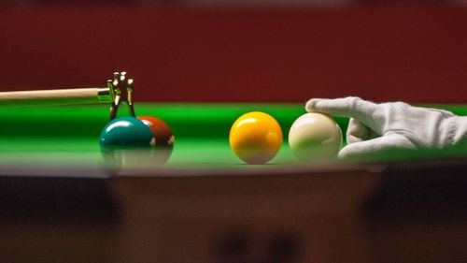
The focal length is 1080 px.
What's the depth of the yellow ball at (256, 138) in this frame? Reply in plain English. Along the camera's viewing axis, the yellow ball at (256, 138) is 110.4 centimetres out.
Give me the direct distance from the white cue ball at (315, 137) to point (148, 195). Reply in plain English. The distance of the white cue ball at (315, 137) from point (148, 195) is about 33.5 centimetres.
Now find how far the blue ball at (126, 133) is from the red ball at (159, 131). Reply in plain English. The blue ball at (126, 133) lies at a distance from the red ball at (159, 131) of about 5.5 centimetres.
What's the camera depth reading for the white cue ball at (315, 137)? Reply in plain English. The camera sees the white cue ball at (315, 137) at a depth of 107.0 centimetres.
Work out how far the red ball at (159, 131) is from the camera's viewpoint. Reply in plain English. The depth of the red ball at (159, 131) is 110.1 centimetres.
